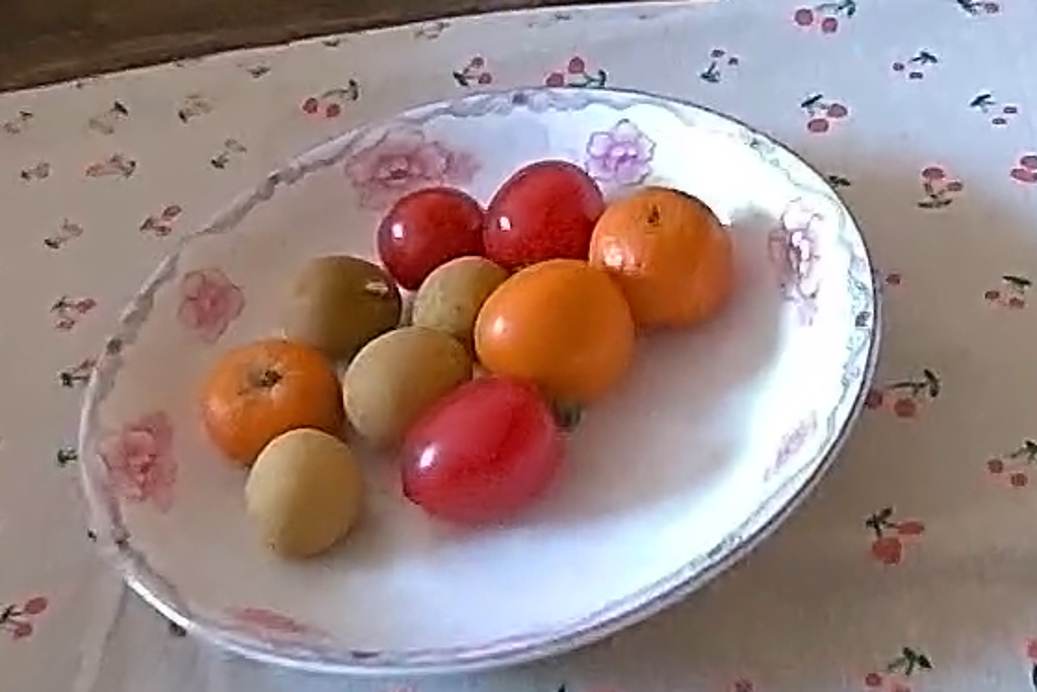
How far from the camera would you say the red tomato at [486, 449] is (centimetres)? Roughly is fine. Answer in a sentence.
Looking through the camera, the red tomato at [486, 449] is about 30cm away.
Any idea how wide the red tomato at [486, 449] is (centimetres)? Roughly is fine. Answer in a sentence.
Edge to edge, the red tomato at [486, 449] spans 4cm.
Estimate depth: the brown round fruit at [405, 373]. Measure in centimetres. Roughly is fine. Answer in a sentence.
From where the picture was taken, the brown round fruit at [405, 373] is about 31cm away.
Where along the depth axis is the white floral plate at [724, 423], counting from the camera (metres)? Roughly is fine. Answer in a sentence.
The white floral plate at [724, 423] lies at roughly 0.31m from the camera.
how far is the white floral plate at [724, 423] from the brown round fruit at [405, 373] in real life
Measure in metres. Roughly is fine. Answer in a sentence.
distance from the brown round fruit at [405, 373] to the white floral plate at [724, 423] is roughly 0.07m
